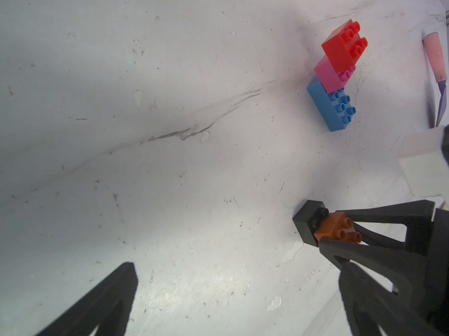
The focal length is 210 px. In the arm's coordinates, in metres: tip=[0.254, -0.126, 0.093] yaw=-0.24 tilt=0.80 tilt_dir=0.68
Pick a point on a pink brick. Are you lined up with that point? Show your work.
Pink brick: pixel (333, 81)
Going straight down, the gripper lands at: (188, 239)
Error right in the image ≈ 0.137 m
Error up in the image ≈ 0.141 m
Image right, in the arm's axes = (cos(yaw), sin(yaw)) = (cos(-0.24), sin(-0.24)) = (0.971, -0.238)
Image up, in the arm's axes = (-sin(yaw), cos(yaw)) = (0.238, 0.971)
Move = error right · image right + error up · image up = 0.137 · (0.971, -0.238) + 0.141 · (0.238, 0.971) = (0.167, 0.104) m
Target = tip + move = (0.254, -0.126) + (0.167, 0.104) = (0.421, -0.022) m
Length of the move = √(0.167² + 0.104²) = 0.197 m
Lined up (within 0.02 m)? 0.197 ≥ 0.02, so no
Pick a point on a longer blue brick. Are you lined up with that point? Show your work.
Longer blue brick: pixel (333, 104)
Going straight down, the gripper lands at: (188, 239)
Error right in the image ≈ 0.159 m
Error up in the image ≈ 0.126 m
Image right, in the arm's axes = (cos(yaw), sin(yaw)) = (cos(-0.24), sin(-0.24)) = (0.971, -0.238)
Image up, in the arm's axes = (-sin(yaw), cos(yaw)) = (0.238, 0.971)
Move = error right · image right + error up · image up = 0.159 · (0.971, -0.238) + 0.126 · (0.238, 0.971) = (0.184, 0.085) m
Target = tip + move = (0.254, -0.126) + (0.184, 0.085) = (0.438, -0.041) m
Length of the move = √(0.184² + 0.085²) = 0.203 m
Lined up (within 0.02 m)? 0.203 ≥ 0.02, so no
